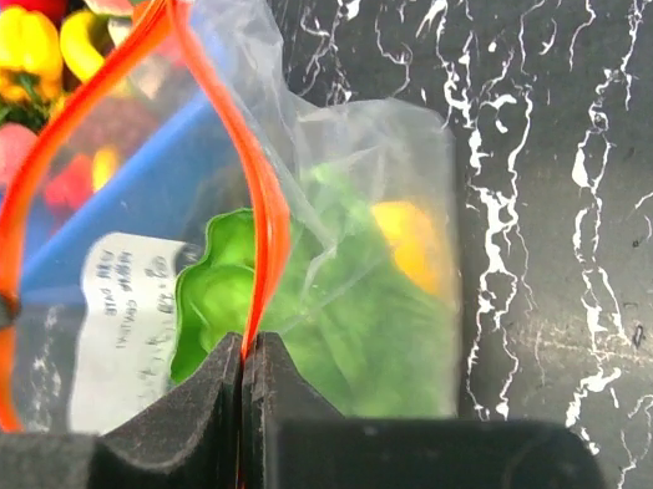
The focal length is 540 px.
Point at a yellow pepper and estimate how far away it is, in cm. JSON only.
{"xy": [24, 57], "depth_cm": 51.8}
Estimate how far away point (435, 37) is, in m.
0.434
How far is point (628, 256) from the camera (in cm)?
33.2
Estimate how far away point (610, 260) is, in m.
0.337
